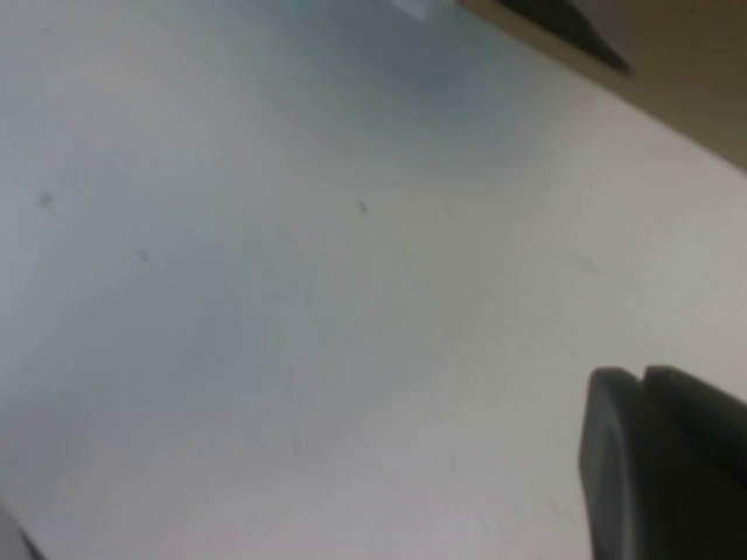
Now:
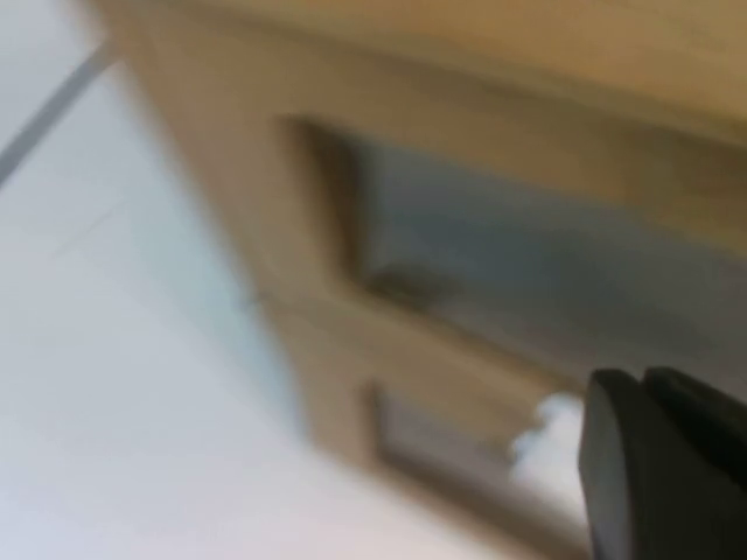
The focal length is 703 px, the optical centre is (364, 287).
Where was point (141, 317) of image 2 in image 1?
out of view
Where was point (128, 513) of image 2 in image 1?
out of view
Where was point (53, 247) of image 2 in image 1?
out of view
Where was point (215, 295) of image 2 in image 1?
out of view
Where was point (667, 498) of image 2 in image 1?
on the gripper
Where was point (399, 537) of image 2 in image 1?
out of view
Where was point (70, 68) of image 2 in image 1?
out of view
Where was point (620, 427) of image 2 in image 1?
on the gripper
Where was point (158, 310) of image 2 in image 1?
out of view
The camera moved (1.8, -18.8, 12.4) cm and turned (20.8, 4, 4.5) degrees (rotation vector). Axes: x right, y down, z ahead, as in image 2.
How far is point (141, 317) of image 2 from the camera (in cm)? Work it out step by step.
In image 1: out of view, so can't triangulate
Estimated depth ≈ 49.9 cm
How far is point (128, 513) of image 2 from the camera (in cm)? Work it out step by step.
In image 1: out of view, so can't triangulate
Estimated depth ≈ 41.1 cm
